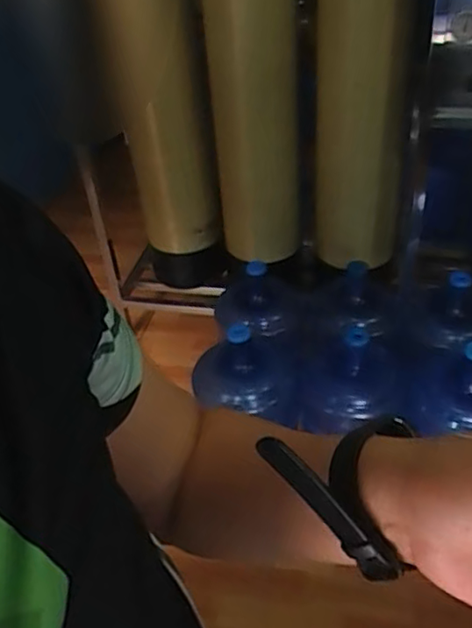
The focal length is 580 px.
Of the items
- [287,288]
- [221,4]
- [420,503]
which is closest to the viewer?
[420,503]

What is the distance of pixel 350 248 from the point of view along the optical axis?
1651mm

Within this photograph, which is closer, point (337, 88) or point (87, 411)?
point (87, 411)

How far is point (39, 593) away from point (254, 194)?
5.361 ft

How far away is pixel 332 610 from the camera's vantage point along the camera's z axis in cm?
136.2

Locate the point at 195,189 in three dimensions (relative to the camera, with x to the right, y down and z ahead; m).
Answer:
(-0.125, -0.386, 1.769)

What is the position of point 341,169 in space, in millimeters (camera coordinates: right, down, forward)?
(297, -407, 1586)

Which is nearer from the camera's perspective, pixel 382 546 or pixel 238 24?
pixel 382 546

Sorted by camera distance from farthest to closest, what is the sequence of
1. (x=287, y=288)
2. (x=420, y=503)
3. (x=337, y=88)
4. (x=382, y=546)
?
(x=287, y=288) > (x=337, y=88) > (x=382, y=546) > (x=420, y=503)

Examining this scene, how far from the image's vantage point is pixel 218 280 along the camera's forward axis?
6.541 feet

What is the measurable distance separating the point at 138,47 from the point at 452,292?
44.94 inches

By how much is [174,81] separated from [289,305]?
714mm

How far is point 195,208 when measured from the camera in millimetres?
1787

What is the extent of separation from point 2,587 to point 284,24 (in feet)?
5.002

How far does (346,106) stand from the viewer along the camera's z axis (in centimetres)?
147.5

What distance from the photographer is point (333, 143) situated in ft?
5.192

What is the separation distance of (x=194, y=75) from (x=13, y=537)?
1.554 metres

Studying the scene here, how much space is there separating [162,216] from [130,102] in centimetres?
36.1

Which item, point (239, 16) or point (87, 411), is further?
point (239, 16)

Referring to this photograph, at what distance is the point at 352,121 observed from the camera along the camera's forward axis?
4.845ft

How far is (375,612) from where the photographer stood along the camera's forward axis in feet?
4.468

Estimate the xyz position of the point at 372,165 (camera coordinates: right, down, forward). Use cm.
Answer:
(35.8, -39.2, 147.6)

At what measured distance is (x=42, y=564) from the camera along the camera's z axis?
0.611 feet
